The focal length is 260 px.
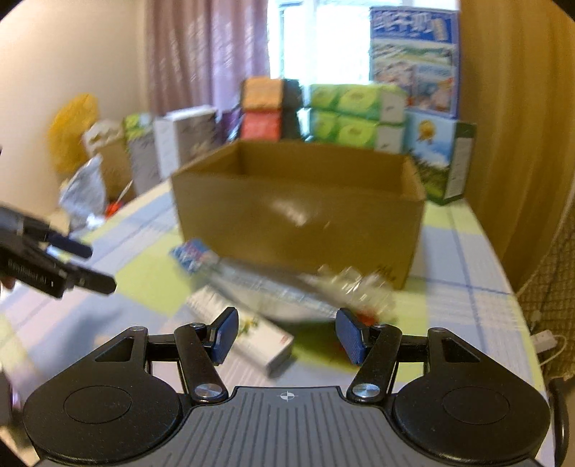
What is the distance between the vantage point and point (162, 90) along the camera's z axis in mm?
1564

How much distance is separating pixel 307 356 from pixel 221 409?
223mm

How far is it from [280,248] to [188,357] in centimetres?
28.5

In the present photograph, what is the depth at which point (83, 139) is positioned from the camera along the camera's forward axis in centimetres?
106.8

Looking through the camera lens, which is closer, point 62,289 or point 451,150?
point 62,289

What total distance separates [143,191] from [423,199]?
50.99 inches

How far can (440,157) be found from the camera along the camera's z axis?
1.656 ft

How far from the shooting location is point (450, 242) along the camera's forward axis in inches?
16.87

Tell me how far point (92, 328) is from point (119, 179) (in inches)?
43.90

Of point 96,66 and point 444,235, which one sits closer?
point 444,235

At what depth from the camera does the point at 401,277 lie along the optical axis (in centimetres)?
32.3

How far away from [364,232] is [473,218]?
1.308ft

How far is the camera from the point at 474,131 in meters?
0.491

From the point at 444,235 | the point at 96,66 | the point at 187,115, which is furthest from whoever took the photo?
the point at 96,66

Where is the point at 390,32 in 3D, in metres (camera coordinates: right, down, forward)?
(0.250, -0.520, 0.454)

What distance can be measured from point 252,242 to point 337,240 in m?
0.116

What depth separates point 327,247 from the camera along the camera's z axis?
13.02 inches

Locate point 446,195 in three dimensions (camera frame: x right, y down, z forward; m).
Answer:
(0.372, -0.123, 0.541)

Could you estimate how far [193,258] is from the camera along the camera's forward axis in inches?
13.70

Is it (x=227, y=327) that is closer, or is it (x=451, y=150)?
(x=227, y=327)

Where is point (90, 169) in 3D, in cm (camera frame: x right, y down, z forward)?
(-89.6, -36.0, 94.4)

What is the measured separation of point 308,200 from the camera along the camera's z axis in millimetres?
302

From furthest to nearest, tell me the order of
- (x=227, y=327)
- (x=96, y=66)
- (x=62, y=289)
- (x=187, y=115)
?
1. (x=96, y=66)
2. (x=187, y=115)
3. (x=62, y=289)
4. (x=227, y=327)
